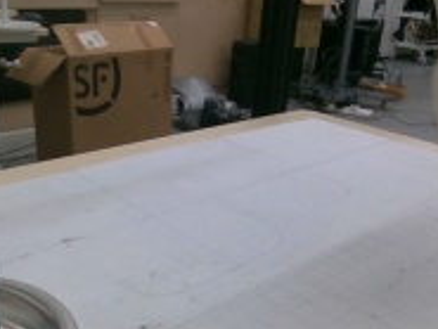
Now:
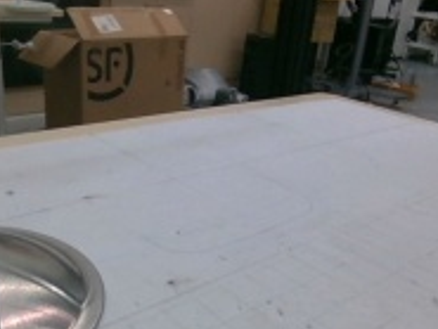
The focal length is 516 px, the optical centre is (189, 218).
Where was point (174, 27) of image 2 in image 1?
[159, 39]
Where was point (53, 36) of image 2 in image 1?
[39, 53]
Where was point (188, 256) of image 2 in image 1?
[160, 299]
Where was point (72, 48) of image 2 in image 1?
[59, 65]
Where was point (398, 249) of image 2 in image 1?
[362, 282]
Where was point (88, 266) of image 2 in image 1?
[65, 314]
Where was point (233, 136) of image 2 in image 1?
[210, 165]
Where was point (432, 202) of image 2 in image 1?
[398, 229]
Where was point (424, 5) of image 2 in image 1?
[409, 5]
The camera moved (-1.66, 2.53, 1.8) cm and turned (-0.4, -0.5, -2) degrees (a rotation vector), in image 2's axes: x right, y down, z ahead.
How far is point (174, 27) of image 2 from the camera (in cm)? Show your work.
Same point in image 1: (159, 39)
Lens distortion: small
Corrected for the turn = (159, 39) rotated by (0.4, 0.5, 2) degrees = (170, 34)
Shift in y = 34 − 27 = 7 px, too small to triangulate
Estimated depth ≈ 209.0 cm
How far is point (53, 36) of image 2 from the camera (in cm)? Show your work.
Same point in image 1: (39, 53)
Lens distortion: small
Corrected for the turn = (39, 53) rotated by (0.4, 0.5, 2) degrees = (49, 44)
Shift in y = 44 − 36 = 8 px, too small to triangulate
Estimated depth ≈ 179.7 cm
